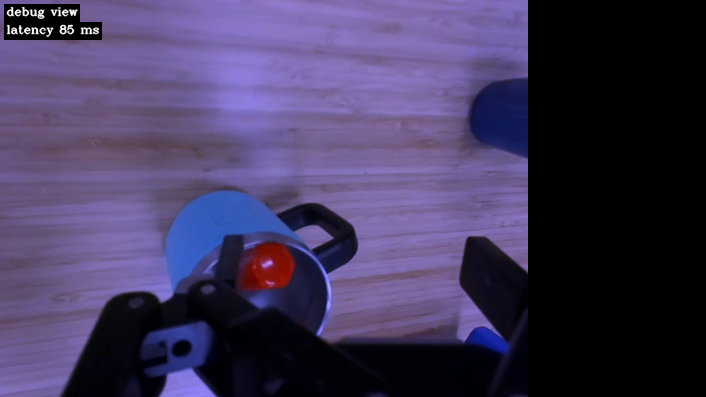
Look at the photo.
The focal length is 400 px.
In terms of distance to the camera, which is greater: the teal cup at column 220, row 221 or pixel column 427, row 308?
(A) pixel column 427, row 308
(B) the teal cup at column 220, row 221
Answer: A
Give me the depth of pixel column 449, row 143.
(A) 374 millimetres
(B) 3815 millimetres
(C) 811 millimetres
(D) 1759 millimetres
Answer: A
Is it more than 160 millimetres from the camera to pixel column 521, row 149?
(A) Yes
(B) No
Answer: A
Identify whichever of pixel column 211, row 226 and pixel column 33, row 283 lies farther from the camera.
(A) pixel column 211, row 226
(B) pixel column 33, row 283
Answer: B
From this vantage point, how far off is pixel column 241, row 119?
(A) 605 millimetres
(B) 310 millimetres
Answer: B
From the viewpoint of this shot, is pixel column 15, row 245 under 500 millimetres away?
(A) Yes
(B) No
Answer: A
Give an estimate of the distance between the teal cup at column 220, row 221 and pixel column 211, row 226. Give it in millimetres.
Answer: 7 millimetres
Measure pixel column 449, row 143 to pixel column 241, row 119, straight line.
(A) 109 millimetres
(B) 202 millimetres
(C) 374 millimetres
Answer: B
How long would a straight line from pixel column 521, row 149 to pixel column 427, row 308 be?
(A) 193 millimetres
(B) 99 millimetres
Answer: A
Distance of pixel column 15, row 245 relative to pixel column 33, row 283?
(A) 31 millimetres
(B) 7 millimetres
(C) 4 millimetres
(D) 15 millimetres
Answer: A
